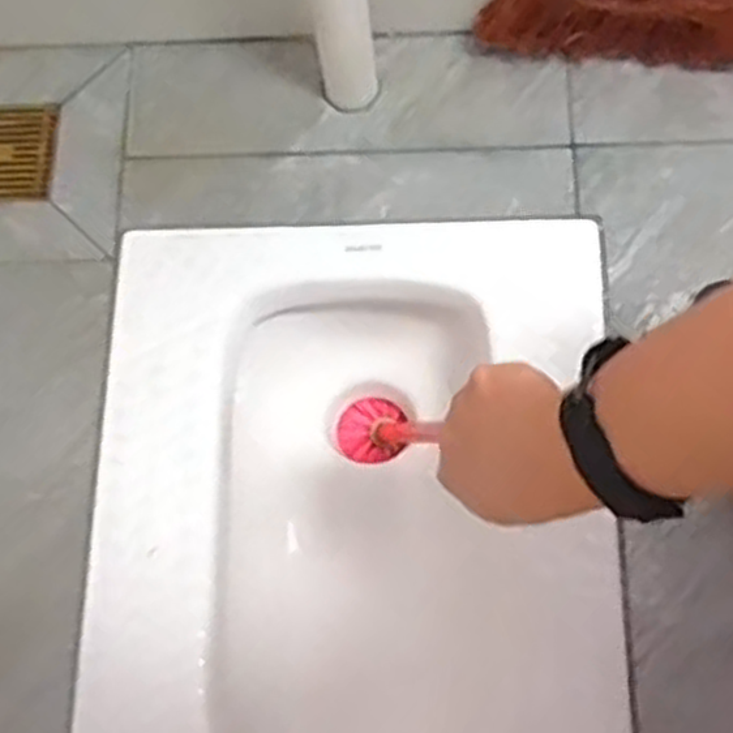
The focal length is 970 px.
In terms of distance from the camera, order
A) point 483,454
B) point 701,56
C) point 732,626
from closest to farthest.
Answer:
point 483,454 → point 732,626 → point 701,56

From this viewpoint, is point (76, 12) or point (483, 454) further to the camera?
point (76, 12)

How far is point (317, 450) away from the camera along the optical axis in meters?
0.906

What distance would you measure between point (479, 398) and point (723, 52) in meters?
0.505

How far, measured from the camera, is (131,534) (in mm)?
773

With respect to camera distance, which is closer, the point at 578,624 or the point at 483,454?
the point at 483,454

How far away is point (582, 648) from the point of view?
74.2 cm

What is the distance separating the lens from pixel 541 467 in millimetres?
492

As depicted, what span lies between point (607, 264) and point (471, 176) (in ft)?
0.481

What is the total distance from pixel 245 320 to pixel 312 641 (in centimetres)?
28.0

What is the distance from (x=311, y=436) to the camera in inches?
36.13

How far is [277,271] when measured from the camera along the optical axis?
85.0 cm

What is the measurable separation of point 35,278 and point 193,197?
0.508 ft

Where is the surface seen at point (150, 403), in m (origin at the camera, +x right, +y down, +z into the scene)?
(-0.179, 0.032, 0.822)

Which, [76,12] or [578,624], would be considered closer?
[578,624]

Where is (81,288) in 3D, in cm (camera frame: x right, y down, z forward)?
(-24.7, -6.7, 86.9)

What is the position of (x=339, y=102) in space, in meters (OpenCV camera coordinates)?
(-0.023, -0.242, 0.904)

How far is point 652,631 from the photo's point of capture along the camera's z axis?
0.718 m

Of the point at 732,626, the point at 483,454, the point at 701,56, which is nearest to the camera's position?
the point at 483,454

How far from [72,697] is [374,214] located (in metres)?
0.465

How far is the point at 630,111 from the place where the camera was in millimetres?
888

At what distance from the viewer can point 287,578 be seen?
0.835 m

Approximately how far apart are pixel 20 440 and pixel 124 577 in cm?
15.2
